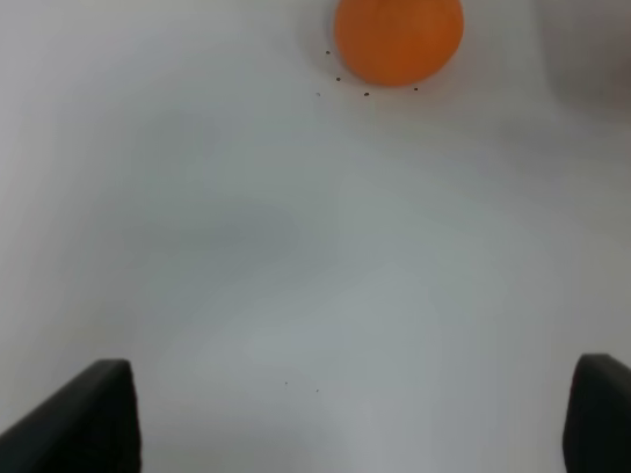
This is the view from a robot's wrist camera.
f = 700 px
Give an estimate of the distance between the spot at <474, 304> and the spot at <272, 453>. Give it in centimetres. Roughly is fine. That's roughly 13 cm.
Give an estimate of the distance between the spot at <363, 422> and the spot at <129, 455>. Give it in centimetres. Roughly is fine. That's roughly 25 cm.
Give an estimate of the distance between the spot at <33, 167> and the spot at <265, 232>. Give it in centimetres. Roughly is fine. That's roughly 15 cm.
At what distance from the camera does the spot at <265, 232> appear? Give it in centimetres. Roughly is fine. Somewhere near 41 cm.
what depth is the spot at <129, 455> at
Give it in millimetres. Approximately 119 mm.
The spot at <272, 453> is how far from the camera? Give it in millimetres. It's 345 mm away.
